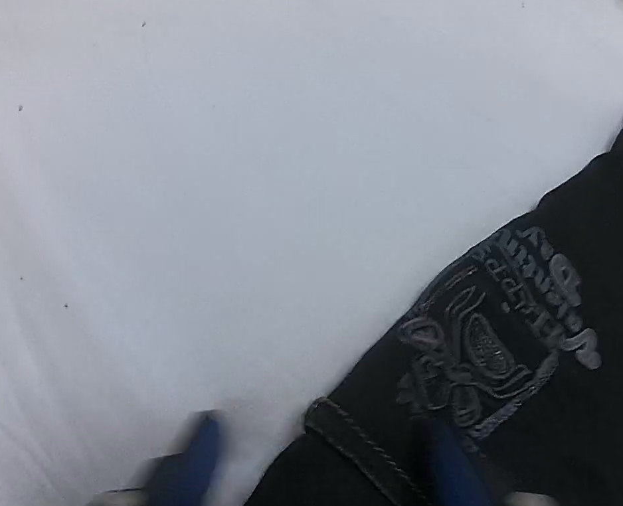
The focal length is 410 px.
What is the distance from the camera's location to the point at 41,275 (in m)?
0.14

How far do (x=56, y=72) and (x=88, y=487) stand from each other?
8.22 inches

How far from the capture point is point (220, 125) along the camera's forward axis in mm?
179

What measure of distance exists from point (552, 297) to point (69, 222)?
205mm

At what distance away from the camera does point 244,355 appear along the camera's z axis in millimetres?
136

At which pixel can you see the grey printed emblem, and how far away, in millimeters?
[497, 340], 145 millimeters

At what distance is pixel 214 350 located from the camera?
135mm

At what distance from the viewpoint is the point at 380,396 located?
0.426 feet

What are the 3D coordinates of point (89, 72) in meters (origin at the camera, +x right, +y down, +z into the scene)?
(-0.120, -0.103, 0.185)

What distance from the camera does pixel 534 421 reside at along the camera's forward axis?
0.429 feet

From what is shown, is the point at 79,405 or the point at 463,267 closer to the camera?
the point at 79,405

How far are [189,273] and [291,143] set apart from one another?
0.07 meters

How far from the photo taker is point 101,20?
208 millimetres

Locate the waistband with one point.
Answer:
[371, 446]

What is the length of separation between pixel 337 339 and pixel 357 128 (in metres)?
0.10

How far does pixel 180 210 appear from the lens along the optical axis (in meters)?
0.16

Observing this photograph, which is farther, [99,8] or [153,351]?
[99,8]

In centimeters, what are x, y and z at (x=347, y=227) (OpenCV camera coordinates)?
(1.4, -1.1, 16.6)
